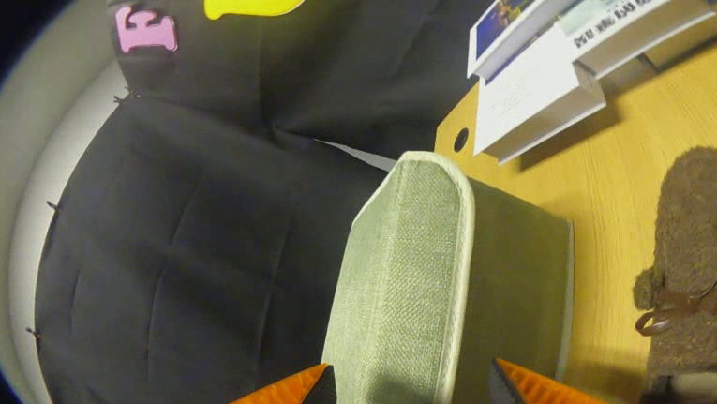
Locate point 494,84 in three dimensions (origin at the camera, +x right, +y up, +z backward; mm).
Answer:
(157, 173, -330)

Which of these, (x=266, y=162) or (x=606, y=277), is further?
(x=266, y=162)

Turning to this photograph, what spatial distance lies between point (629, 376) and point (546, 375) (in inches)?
2.85

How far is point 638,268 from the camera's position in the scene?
0.14m

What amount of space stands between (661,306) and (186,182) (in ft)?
3.74

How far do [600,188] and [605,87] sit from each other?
123 millimetres

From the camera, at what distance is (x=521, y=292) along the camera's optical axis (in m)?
0.19

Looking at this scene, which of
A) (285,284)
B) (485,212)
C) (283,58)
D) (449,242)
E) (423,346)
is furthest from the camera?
(285,284)

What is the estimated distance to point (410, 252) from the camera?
0.18m

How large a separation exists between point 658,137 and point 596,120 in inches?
3.34

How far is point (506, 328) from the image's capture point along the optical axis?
0.18 meters

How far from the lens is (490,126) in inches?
12.25

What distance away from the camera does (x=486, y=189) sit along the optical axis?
0.23 m

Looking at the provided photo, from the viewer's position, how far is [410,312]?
0.16m

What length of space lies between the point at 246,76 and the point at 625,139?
3.120 ft

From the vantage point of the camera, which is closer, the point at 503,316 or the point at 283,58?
the point at 503,316

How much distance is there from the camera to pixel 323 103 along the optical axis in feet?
2.90

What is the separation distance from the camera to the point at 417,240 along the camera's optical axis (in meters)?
0.18

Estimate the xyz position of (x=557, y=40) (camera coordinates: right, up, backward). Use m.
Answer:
(0.175, 0.191, -0.212)

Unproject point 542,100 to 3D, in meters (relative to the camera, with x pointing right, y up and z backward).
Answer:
(0.153, 0.109, -0.222)

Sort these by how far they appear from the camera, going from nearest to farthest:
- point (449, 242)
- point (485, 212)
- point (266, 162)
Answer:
point (449, 242) < point (485, 212) < point (266, 162)

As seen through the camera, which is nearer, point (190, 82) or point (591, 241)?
point (591, 241)

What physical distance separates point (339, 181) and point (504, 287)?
33.22 inches
